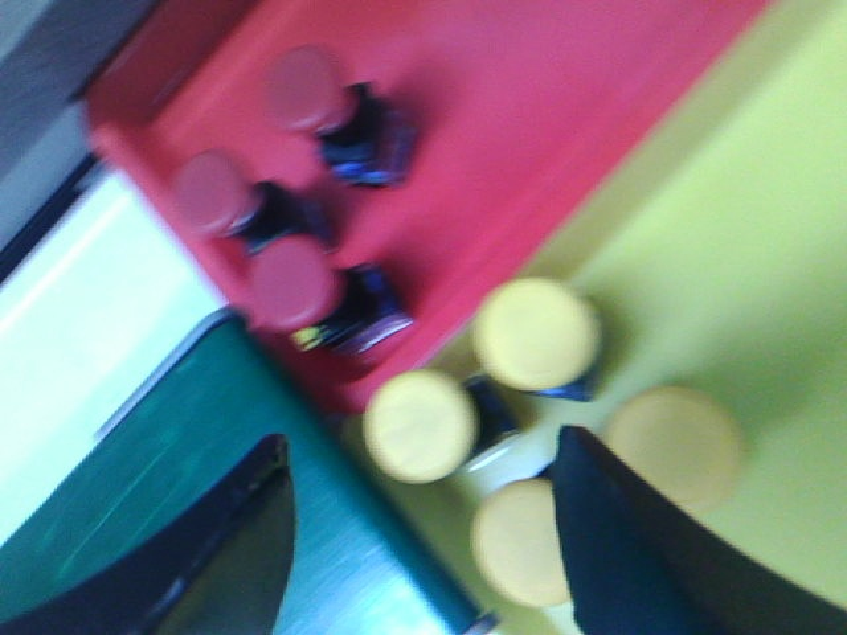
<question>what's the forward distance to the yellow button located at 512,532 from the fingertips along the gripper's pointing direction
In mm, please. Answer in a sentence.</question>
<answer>The approach-axis offset between the TCP and the yellow button located at 512,532 is 71 millimetres.</answer>
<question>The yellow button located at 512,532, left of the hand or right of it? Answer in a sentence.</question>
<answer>With the gripper as reference, the yellow button located at 512,532 sits to the right.</answer>
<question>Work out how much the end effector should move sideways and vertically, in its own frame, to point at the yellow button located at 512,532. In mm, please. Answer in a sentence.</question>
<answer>The alignment correction needed for the yellow button located at 512,532 in the gripper frame is 26 millimetres to the right and 70 millimetres down.</answer>
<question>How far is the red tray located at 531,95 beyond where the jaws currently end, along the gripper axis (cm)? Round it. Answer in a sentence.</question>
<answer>The red tray located at 531,95 lies ahead of the gripper tips, along the gripper axis, by 23 centimetres.</answer>
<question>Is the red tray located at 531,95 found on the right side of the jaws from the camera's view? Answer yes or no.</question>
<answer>yes</answer>
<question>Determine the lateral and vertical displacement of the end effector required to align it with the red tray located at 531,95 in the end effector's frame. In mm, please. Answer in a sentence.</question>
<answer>The sideways and vertical offset from the gripper's axis to the red tray located at 531,95 is 49 millimetres to the right and 54 millimetres up.</answer>
